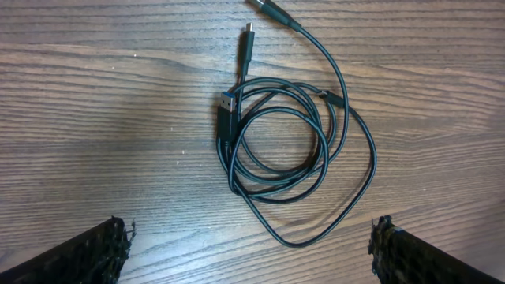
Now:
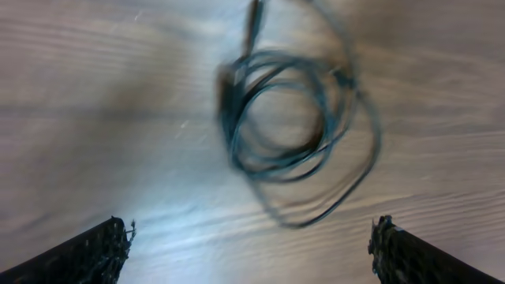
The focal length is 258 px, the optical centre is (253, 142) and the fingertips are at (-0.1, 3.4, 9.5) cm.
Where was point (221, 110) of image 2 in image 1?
[218, 136]
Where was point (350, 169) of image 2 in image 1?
[348, 185]
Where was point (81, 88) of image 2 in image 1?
[84, 123]
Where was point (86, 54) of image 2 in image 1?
[89, 91]
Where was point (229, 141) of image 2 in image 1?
[228, 165]
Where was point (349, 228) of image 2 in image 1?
[351, 244]
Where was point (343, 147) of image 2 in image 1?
[338, 165]
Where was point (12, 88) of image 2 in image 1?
[18, 130]
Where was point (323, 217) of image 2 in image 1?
[325, 234]
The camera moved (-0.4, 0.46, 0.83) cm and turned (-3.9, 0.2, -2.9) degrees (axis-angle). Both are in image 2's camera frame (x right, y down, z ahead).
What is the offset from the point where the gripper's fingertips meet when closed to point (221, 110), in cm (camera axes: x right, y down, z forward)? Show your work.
In image 1: (218, 136)
Lens distortion: small
Without the rotation = (218, 136) rotated by (3.9, -0.2, 2.9) degrees = (218, 117)
Disparity in y = 117 − 110 = 7 px, too small to triangulate
Estimated depth ≈ 22.3 cm
Right of the camera = (x − centre x) × depth ÷ focal length = (221 − 253) × 22.3 ÷ 258 = -2.8 cm
Down from the camera = (y − centre y) × depth ÷ focal length = (110 − 142) × 22.3 ÷ 258 = -2.8 cm
From the fingertips = (right, down, depth) − fingertips = (-2.8, -2.8, 22.3) − (-0.1, 3.4, 9.5) = (-2.7, -6.2, 12.8) cm
Between the fingers? no
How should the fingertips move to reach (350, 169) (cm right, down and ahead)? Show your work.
In image 1: (348, 185)
Lens distortion: small
Without the rotation = (348, 185) rotated by (3.9, -0.2, 2.9) degrees = (344, 172)
Disparity in x = 344 − 350 = -6 px, too small to triangulate
Estimated depth ≈ 27.7 cm
Right of the camera = (x − centre x) × depth ÷ focal length = (350 − 253) × 27.7 ÷ 258 = 10.4 cm
Down from the camera = (y − centre y) × depth ÷ focal length = (169 − 142) × 27.7 ÷ 258 = 2.9 cm
From the fingertips = (right, down, depth) − fingertips = (10.4, 2.9, 27.7) − (-0.1, 3.4, 9.5) = (10.5, -0.5, 18.2) cm
Between the fingers? no
